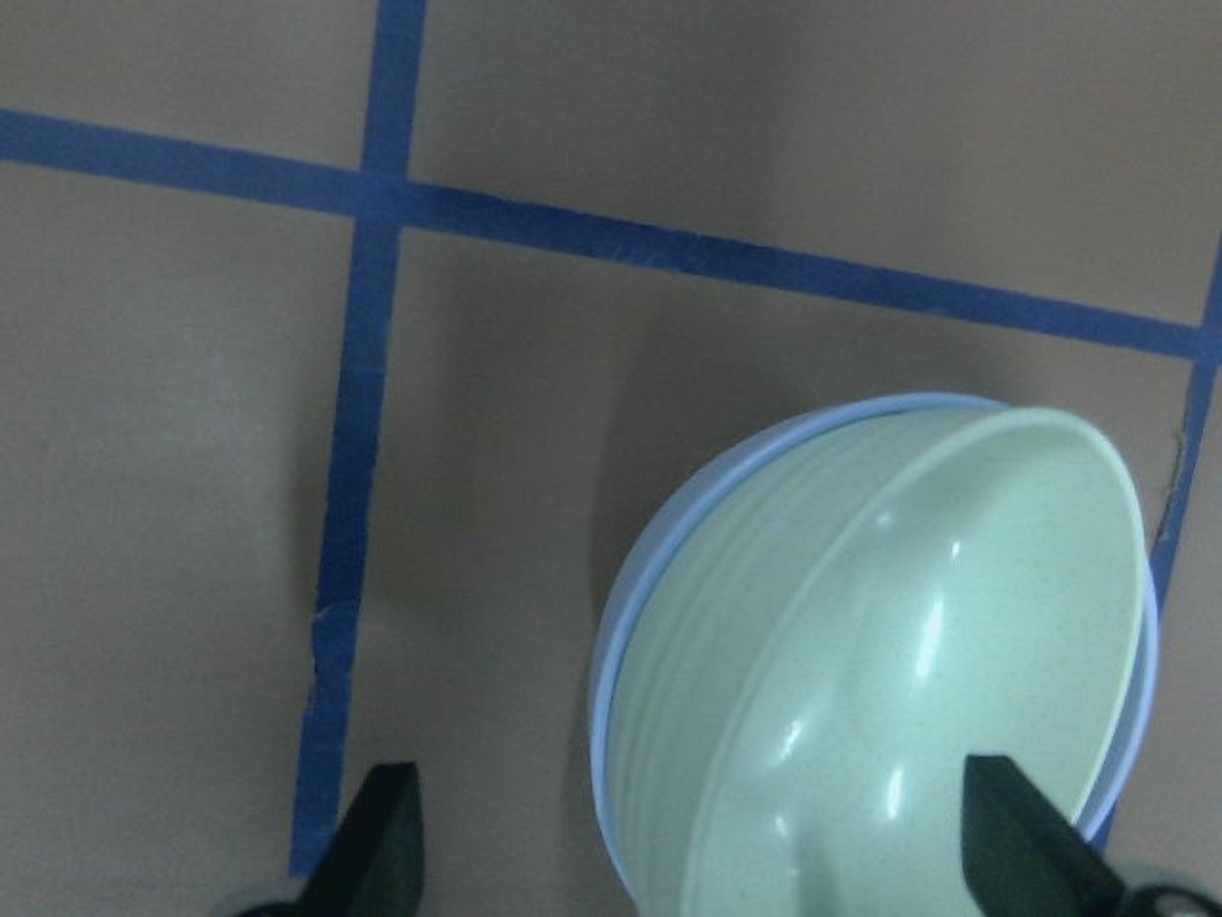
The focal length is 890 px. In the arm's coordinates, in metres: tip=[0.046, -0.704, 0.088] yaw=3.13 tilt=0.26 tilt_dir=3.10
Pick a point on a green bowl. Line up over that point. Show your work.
Green bowl: at (909, 597)
Spot straight below the gripper: (684, 779)
Offset right in the image ≈ 0.079 m
Offset up in the image ≈ 0.012 m
Image right, in the arm's axes = (cos(yaw), sin(yaw)) = (cos(3.13), sin(3.13)) = (-1.000, 0.012)
Image up, in the arm's axes = (-sin(yaw), cos(yaw)) = (-0.012, -1.000)
Move = offset right × image right + offset up × image up = 0.079 × (-1.000, 0.012) + 0.012 × (-0.012, -1.000) = (-0.079, -0.011) m
Target = tip + move = (0.046, -0.704) + (-0.079, -0.011) = (-0.033, -0.715) m
Distance to move = √((-0.079)² + (-0.011)²) = 0.080 m
Lined up before the move (within 0.02 m)? 0.080 ≥ 0.02, so no
